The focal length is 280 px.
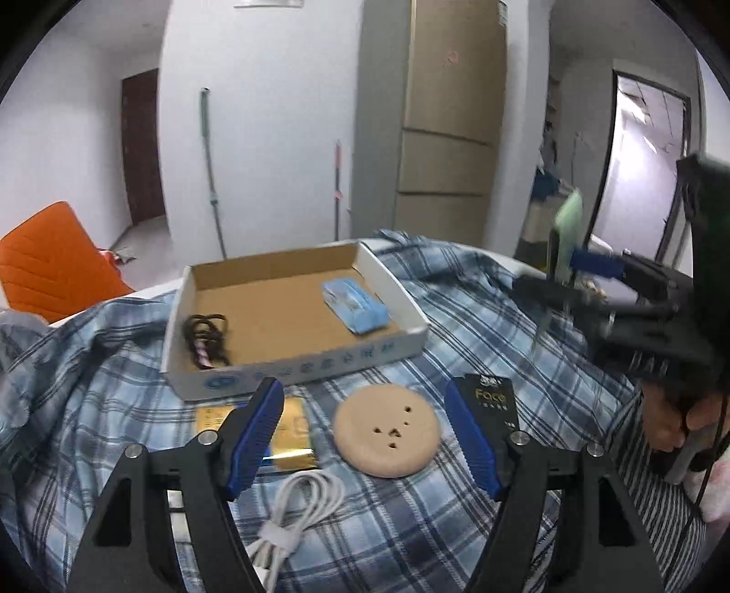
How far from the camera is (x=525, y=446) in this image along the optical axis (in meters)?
0.07

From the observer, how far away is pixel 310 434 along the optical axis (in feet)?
0.64

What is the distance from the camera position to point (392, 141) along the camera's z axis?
36.79 inches

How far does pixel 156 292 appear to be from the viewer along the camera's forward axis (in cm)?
33.3

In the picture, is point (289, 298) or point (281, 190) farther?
point (281, 190)

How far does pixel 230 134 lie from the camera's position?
38.42 inches

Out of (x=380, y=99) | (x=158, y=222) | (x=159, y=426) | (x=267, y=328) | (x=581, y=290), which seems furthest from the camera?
(x=158, y=222)

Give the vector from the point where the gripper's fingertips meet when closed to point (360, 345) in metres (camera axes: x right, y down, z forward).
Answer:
(-0.004, -0.003, 0.102)

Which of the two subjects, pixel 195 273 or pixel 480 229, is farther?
pixel 480 229

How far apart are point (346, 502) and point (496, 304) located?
11.62 inches

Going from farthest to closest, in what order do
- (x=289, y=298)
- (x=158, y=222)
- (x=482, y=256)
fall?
(x=158, y=222) → (x=482, y=256) → (x=289, y=298)

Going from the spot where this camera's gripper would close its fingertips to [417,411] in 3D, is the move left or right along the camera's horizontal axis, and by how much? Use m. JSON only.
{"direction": "right", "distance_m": 0.041}

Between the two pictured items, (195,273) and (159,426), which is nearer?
(159,426)

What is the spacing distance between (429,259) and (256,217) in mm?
1142

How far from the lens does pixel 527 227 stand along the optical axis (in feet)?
5.21

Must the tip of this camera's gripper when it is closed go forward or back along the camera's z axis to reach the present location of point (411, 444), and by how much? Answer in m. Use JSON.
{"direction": "forward", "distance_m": 0.048}

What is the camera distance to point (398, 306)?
308 mm

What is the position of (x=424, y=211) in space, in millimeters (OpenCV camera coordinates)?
(244, -390, 1078)

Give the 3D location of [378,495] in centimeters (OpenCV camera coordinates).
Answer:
(0.9, 12.7, 15.9)

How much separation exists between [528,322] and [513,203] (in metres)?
1.40

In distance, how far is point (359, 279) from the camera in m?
0.38

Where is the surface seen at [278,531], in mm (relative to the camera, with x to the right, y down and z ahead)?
(-50, 130, 119)

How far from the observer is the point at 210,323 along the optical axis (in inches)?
10.10

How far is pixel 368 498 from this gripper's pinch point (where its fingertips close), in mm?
97

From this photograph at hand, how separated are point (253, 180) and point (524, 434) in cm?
138.5

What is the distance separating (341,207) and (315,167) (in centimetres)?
27.0
